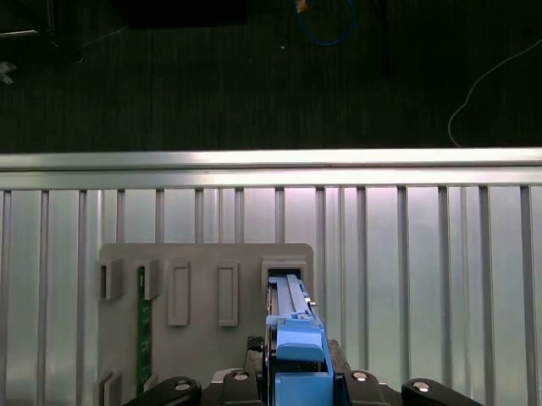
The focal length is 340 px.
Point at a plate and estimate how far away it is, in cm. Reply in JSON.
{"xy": [204, 255], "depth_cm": 31.9}
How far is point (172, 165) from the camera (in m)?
0.331
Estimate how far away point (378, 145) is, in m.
1.150
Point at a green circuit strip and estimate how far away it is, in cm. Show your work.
Pixel: (145, 325)
Edge pixels: (144, 267), (144, 385)
Size in the image = 385 - 267 = 118 px
Physical size ≈ 10.8 cm
Depth = focal length * physical size / size in the image = 340 * 10.8 / 118 = 31.1 cm
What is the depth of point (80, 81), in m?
1.178
